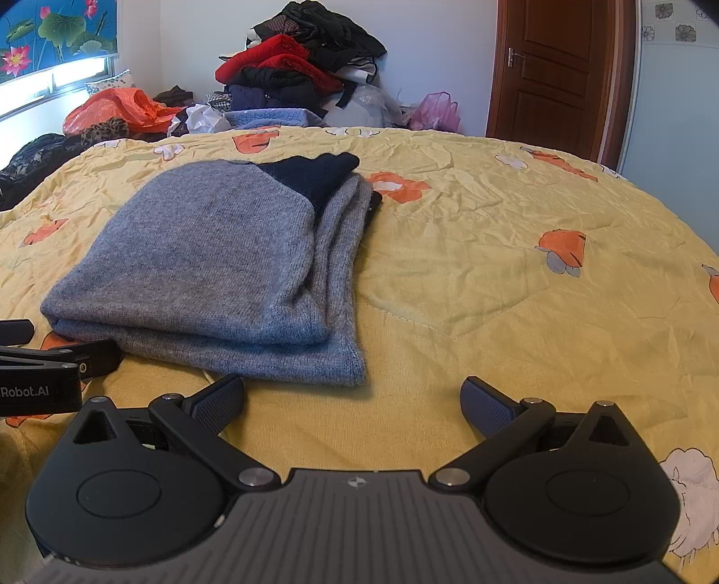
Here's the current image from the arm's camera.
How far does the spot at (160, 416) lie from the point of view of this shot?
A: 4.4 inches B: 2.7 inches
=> B
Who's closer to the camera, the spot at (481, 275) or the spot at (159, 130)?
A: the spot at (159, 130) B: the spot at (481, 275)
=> B
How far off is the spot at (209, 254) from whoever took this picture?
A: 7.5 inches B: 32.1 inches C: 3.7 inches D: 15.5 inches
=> A
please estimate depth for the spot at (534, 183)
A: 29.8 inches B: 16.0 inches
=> B
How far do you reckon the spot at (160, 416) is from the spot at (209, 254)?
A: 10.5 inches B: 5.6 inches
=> B
